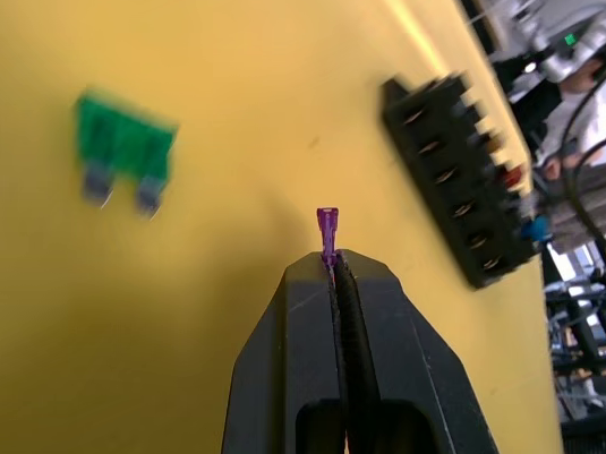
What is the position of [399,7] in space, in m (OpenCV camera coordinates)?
(0.065, -0.150, 0.310)

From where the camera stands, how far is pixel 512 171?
0.668ft

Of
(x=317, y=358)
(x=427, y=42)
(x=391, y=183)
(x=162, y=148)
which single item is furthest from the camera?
(x=427, y=42)

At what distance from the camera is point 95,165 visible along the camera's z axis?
80 millimetres

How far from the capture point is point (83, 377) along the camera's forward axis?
67mm

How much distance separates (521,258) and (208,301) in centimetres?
16.1

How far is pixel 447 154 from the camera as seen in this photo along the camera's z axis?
0.19 metres

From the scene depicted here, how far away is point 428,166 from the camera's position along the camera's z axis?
7.57 inches

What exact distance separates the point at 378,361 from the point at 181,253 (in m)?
0.05

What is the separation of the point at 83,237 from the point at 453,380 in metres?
0.06

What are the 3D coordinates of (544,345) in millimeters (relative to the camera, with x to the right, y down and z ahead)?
(154, 76, 291)

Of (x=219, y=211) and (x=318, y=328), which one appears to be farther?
(x=219, y=211)

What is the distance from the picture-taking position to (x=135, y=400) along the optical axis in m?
0.07

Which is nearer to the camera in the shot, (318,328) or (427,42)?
(318,328)

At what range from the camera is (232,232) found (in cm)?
10.3

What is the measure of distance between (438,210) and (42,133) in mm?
161

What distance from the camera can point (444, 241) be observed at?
20.5 cm

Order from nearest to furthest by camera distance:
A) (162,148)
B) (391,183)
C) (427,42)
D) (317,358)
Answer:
(317,358) → (162,148) → (391,183) → (427,42)

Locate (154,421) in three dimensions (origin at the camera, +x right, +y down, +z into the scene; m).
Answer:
(-0.025, 0.032, 0.073)

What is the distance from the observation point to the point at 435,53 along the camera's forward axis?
0.35 meters

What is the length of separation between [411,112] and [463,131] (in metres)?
0.02

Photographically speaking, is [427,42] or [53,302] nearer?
[53,302]

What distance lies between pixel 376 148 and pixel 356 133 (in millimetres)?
14
